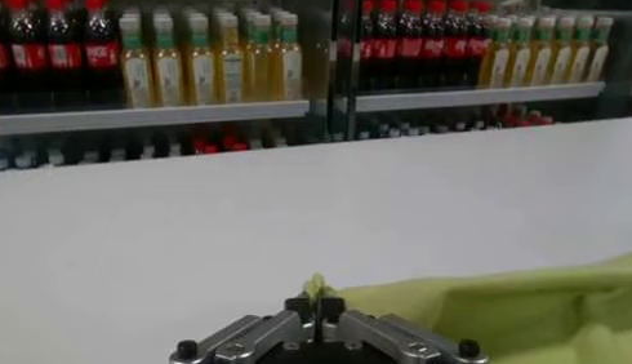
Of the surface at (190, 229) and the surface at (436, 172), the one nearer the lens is the surface at (190, 229).
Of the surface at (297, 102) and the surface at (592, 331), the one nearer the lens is the surface at (592, 331).
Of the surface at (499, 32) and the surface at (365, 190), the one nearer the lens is the surface at (365, 190).
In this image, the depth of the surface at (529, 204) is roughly 0.450m.
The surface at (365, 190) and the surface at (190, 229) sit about 0.189m from each other.
